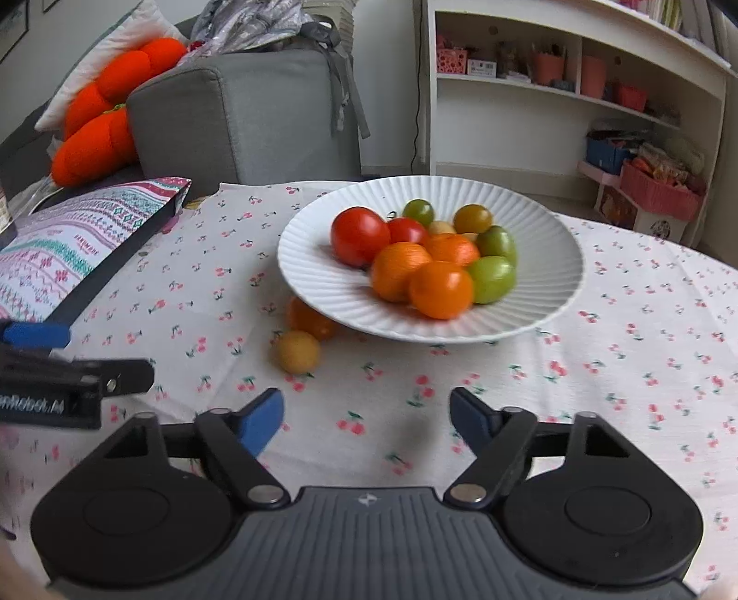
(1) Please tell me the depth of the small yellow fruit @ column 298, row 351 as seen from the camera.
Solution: It's about 18.7 cm away.
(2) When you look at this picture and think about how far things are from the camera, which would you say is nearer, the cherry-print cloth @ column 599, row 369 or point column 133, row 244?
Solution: That's the cherry-print cloth @ column 599, row 369.
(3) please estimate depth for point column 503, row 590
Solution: 3.3 cm from the camera.
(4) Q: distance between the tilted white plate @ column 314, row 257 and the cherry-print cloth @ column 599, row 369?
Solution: Best guess: 20.6 cm.
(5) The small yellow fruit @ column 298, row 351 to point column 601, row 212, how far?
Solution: About 136.6 cm apart.
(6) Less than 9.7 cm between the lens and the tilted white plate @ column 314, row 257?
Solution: No.
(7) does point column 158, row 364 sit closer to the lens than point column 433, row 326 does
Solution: No.
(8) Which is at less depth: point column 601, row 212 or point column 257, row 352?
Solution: point column 257, row 352
